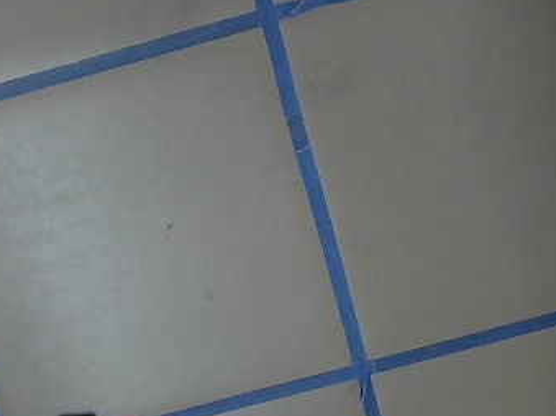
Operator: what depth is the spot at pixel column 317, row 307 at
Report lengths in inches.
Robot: Roughly 19.6in.
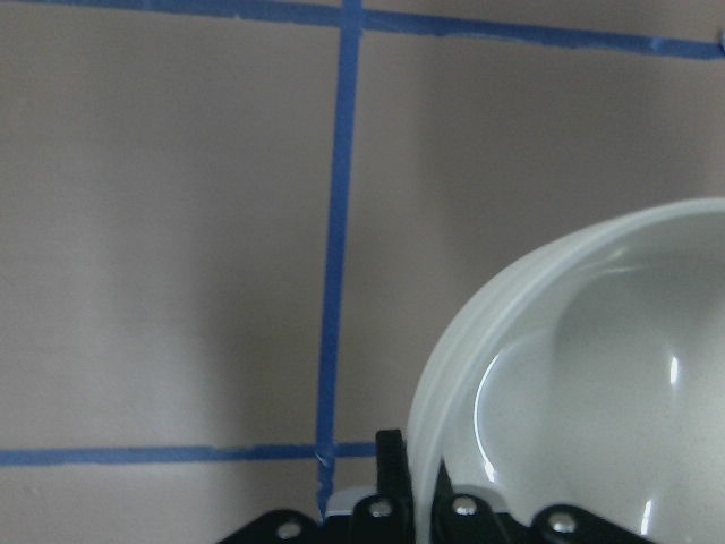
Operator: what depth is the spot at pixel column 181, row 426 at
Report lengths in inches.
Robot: Roughly 11.4in.
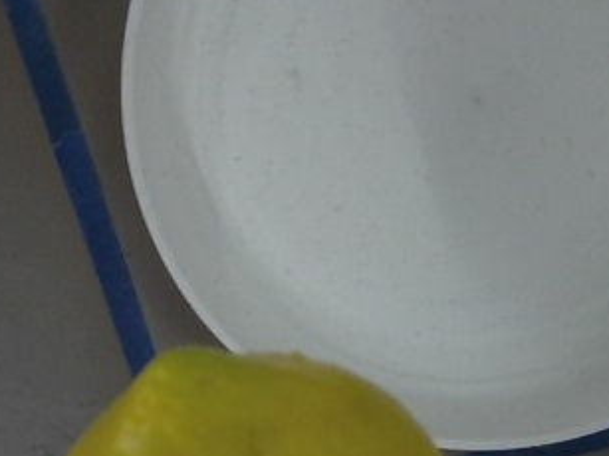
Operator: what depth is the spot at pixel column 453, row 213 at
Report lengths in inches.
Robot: Roughly 11.1in.
